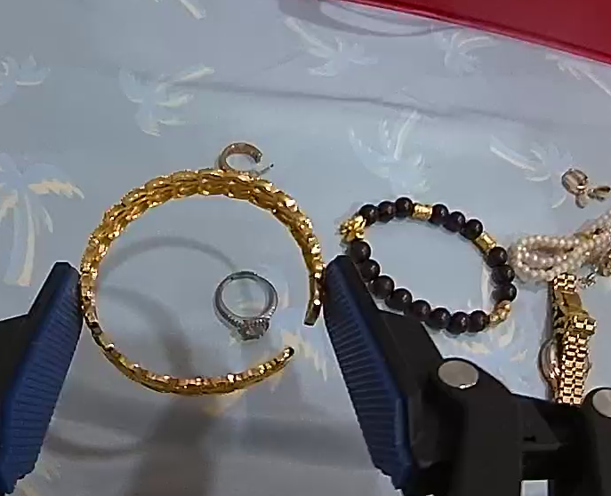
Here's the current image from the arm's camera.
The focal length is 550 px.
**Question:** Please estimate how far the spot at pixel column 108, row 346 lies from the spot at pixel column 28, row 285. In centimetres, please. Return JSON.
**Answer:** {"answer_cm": 6.8}

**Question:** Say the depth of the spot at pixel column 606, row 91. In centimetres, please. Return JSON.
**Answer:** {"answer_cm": 30.9}

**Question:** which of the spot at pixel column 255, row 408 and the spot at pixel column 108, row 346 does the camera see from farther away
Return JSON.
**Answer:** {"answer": "spot at pixel column 255, row 408"}

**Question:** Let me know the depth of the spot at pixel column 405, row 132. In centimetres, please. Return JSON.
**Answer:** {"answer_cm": 24.4}

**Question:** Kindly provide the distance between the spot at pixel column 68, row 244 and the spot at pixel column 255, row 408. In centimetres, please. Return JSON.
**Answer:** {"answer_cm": 8.6}

